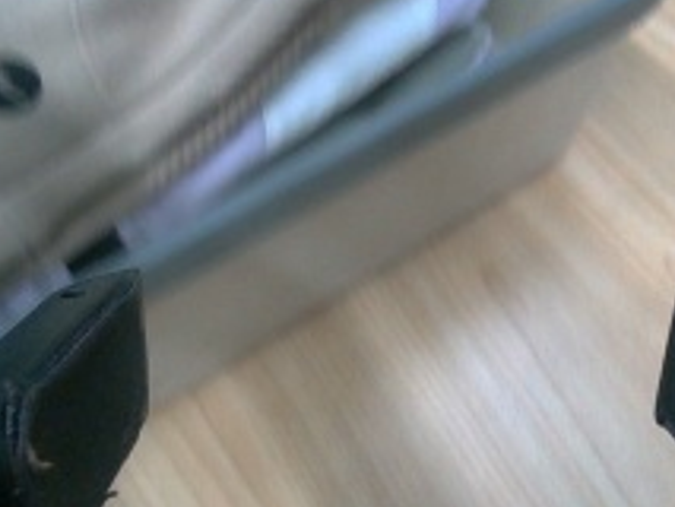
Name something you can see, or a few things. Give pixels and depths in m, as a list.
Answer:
- pale lilac strip (378, 36): 0.201 m

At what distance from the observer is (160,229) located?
179mm

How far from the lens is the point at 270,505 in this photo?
0.20 meters

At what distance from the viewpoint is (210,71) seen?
0.18 meters

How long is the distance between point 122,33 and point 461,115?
0.09 meters

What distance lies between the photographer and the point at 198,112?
0.582 ft

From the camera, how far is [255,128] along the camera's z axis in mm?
189

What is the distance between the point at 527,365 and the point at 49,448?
17.4cm

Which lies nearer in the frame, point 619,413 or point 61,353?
point 61,353

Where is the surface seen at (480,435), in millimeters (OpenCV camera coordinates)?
(43, 55, 206)

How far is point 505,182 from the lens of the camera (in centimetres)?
23.5

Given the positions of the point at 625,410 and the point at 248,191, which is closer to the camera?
the point at 248,191

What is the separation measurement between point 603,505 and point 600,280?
0.243 ft

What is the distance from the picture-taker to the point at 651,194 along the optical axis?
0.813ft

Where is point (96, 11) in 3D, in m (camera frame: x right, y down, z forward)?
(-0.059, -0.059, 0.170)

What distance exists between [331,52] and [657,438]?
14.9 cm

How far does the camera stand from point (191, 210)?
7.23 inches

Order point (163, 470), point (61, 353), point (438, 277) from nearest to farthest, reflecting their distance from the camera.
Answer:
point (61, 353) → point (163, 470) → point (438, 277)
